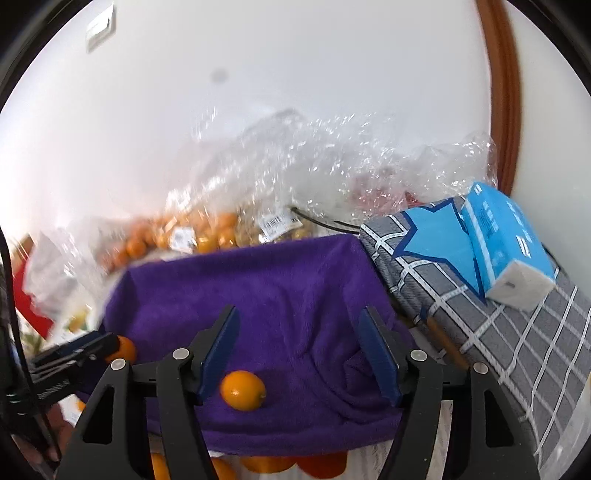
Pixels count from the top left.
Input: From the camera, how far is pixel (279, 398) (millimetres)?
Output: I'd say 156 millimetres.
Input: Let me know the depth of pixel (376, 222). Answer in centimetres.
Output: Estimated at 24.1 centimetres.
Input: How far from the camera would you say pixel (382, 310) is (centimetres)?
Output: Roughly 17.4 centimetres from the viewpoint.
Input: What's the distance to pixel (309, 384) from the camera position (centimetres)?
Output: I'd say 16.2 centimetres.
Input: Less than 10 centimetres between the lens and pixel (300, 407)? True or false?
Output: false
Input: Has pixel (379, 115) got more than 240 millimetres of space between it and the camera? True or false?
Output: true
